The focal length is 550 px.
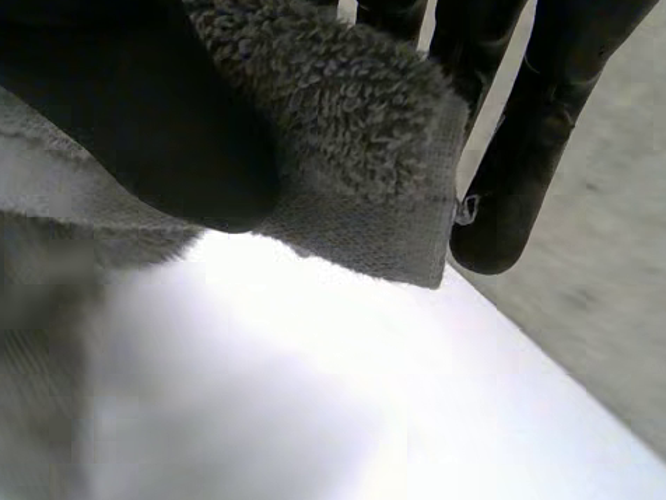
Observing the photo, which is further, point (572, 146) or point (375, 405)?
point (572, 146)

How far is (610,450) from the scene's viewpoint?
52.5 centimetres

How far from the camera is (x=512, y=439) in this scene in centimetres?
45.3

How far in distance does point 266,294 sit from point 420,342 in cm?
15.3

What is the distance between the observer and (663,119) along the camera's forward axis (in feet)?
1.823

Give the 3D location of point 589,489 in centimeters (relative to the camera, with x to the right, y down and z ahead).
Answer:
(21.2, 19.8, 45.8)

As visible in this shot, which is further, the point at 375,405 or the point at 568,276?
the point at 568,276

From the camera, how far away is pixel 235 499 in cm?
28.1

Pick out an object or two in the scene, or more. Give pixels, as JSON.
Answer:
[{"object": "towel", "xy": [360, 164]}]

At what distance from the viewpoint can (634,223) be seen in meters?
0.575

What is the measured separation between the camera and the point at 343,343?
1.376ft

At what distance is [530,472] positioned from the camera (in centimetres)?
43.4

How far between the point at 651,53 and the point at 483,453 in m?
0.426

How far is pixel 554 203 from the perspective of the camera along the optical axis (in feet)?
2.007

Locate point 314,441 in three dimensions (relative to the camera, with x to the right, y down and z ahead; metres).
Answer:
(-0.012, 0.117, 0.335)

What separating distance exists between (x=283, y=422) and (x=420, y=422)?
0.390 feet

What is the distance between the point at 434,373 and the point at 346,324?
0.287 feet

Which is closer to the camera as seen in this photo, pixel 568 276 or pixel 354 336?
pixel 354 336
